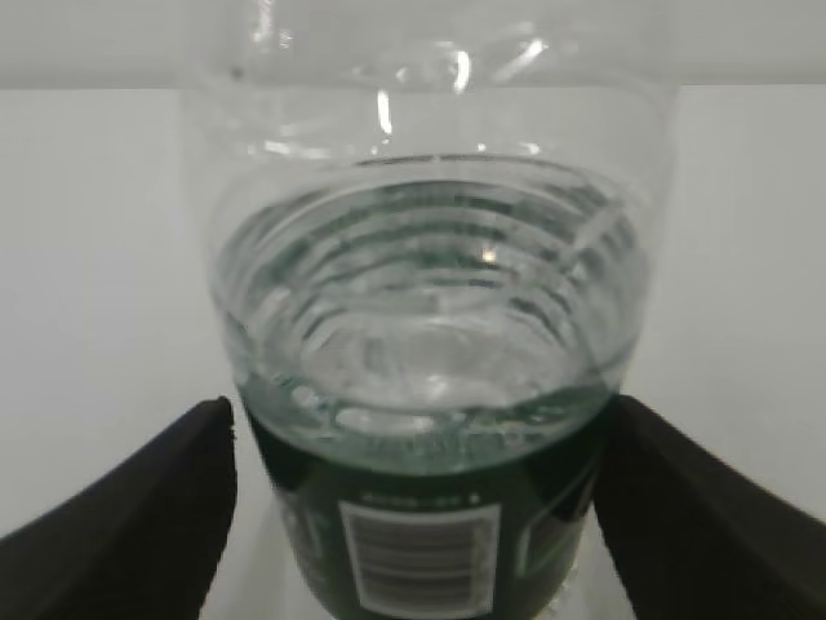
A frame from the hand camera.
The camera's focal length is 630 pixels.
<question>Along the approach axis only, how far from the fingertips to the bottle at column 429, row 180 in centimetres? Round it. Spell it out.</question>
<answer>Eighteen centimetres</answer>
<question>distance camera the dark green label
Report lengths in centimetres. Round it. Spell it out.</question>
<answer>Eight centimetres</answer>
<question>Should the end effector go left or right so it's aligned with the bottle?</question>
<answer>Right</answer>
